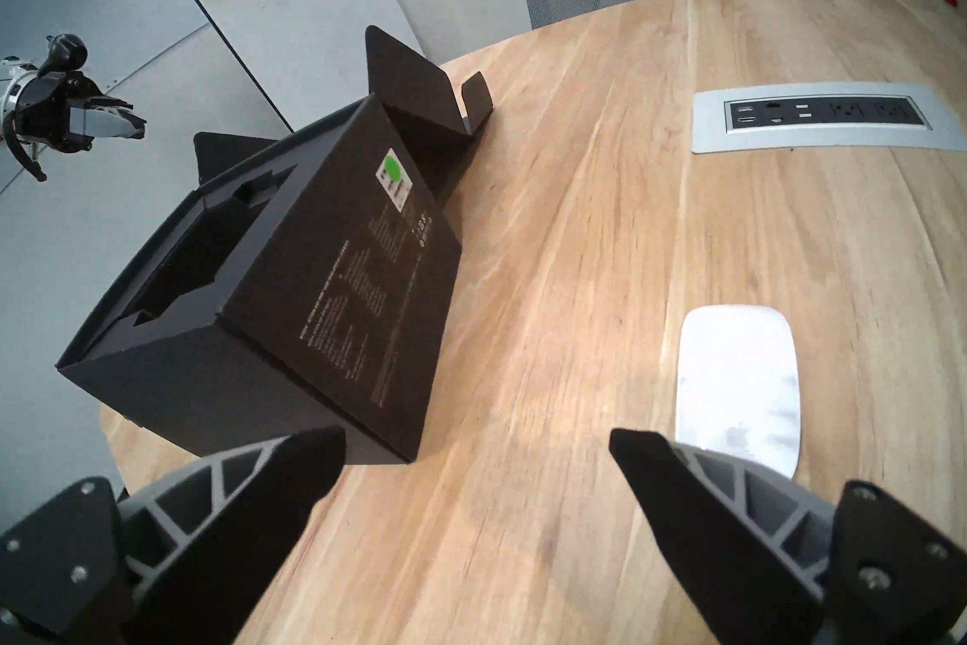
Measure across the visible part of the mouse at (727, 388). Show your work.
True size ≈ 5.8 cm
Edge pixels: (677, 386), (800, 393)
Size in the image = √((800 − 677)² + (393 − 386)²) = 123 px
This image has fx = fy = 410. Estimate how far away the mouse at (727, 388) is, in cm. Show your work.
Depth = focal length × true size / size in the image = 410 × 5.8 / 123 = 19.3 cm
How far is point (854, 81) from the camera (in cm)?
31.4
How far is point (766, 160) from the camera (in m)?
0.298
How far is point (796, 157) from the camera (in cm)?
28.7
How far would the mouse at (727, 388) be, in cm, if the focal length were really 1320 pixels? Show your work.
Depth = focal length × true size / size in the image = 1320 × 5.8 / 123 = 62.2 cm
